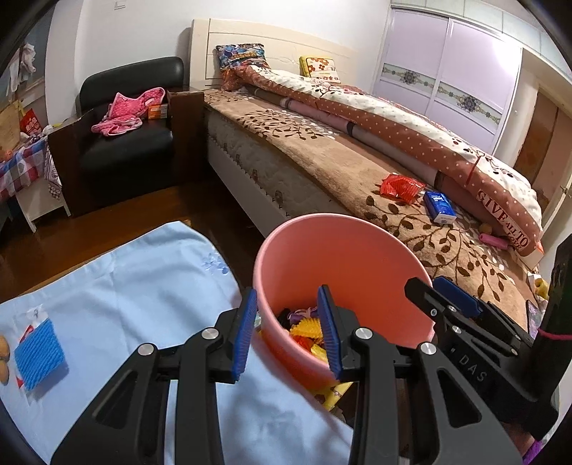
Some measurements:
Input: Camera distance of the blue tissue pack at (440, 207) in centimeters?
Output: 35.9 cm
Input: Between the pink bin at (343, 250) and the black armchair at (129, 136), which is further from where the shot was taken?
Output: the black armchair
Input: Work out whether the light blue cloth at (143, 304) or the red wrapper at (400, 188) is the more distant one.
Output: the red wrapper
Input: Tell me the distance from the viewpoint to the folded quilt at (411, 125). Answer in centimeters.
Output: 46.8 cm
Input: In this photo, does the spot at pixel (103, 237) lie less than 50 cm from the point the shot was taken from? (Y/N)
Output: N
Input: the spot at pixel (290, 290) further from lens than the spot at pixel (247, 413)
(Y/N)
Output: Y
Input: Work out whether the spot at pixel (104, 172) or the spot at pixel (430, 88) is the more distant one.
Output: the spot at pixel (430, 88)
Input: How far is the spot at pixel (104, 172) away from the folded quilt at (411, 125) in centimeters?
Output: 132.3 cm
